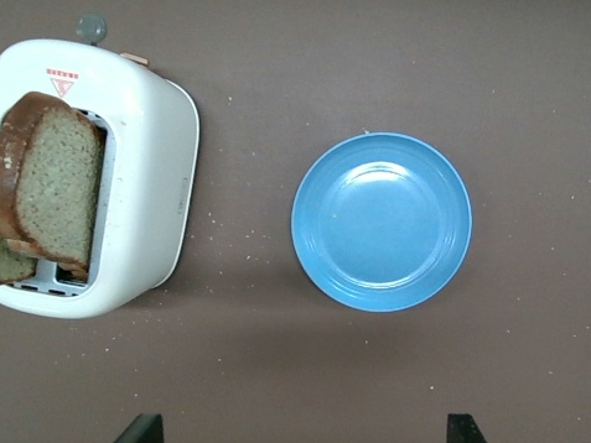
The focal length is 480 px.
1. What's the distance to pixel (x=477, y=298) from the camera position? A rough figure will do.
About 55 cm
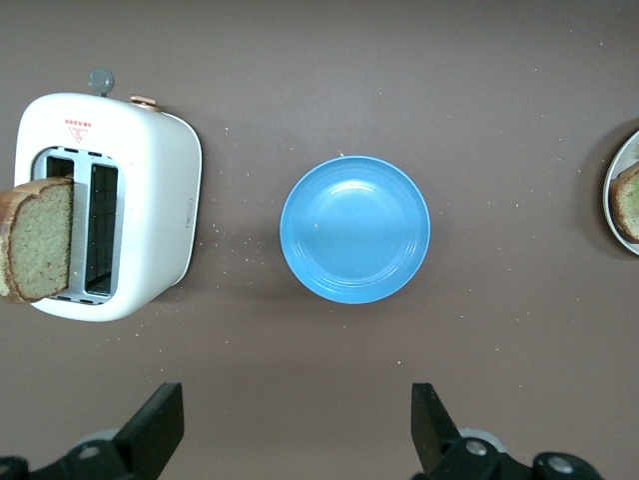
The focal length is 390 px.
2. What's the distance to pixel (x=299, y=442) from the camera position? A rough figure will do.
About 60 cm
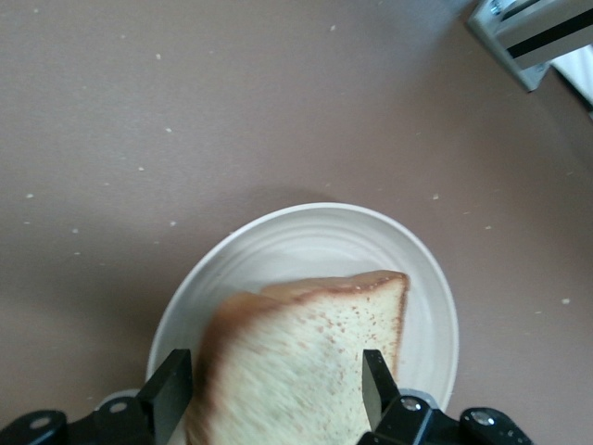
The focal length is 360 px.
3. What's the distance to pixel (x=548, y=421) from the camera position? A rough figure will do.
About 32 cm
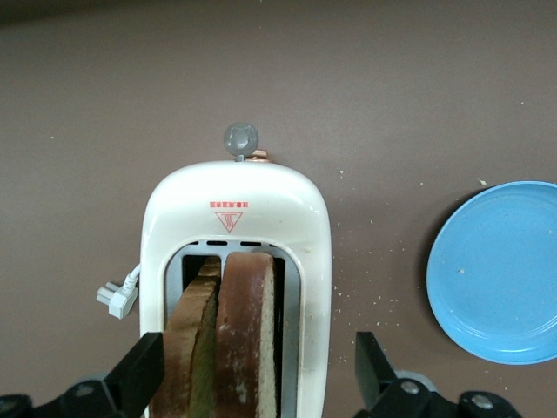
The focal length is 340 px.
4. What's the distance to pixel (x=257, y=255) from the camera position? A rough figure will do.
About 17 cm
